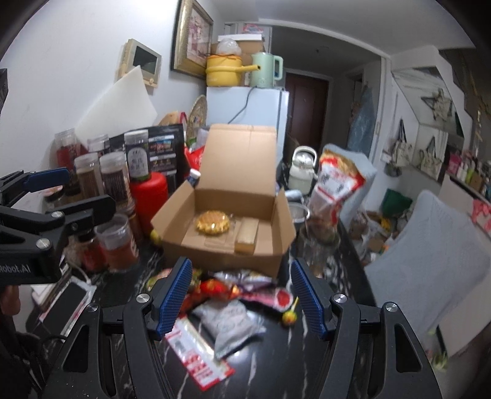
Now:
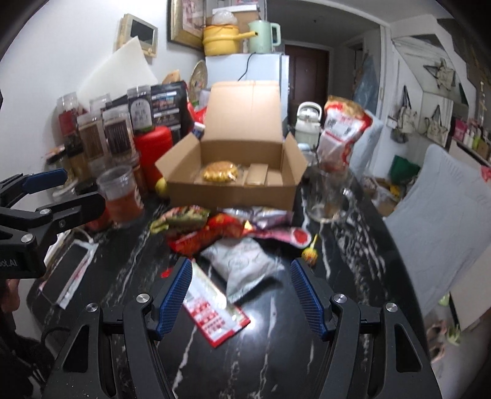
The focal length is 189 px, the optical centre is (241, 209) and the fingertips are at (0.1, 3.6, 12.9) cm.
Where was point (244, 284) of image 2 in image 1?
[230, 343]
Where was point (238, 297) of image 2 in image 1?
[224, 353]
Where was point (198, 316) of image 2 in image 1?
[190, 366]
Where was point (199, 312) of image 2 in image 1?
[191, 363]
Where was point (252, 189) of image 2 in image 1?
[241, 256]
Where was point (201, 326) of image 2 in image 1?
[193, 374]
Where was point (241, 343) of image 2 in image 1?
[226, 388]
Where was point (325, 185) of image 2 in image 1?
[312, 241]
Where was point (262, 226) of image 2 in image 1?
[248, 289]
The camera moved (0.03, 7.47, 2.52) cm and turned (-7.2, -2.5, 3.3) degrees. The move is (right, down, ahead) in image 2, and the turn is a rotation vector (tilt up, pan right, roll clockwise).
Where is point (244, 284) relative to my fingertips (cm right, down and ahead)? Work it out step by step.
Same point in image 1: (230, 343)
Lens distortion: too large to triangulate
Depth by eye: about 22.8 cm
Right of the camera: about 0.3 cm
Down from the camera: about 9.6 cm
Offset = (right, down, depth) - fingertips = (0.3, 9.6, 22.8) - (0.1, 3.6, 12.9) = (0.2, 6.0, 9.9) cm
Between the fingers? no
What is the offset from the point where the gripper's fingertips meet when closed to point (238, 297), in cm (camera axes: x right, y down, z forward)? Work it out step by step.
Same point in image 1: (224, 353)
Lens distortion: too large to triangulate
Depth by eye: about 21.9 cm
Right of the camera: about -0.4 cm
Down from the camera: about 11.0 cm
Offset = (right, down, depth) - fingertips = (-0.4, 11.0, 21.9) - (0.1, 3.6, 12.9) = (-0.5, 7.4, 9.0) cm
Between the fingers? no
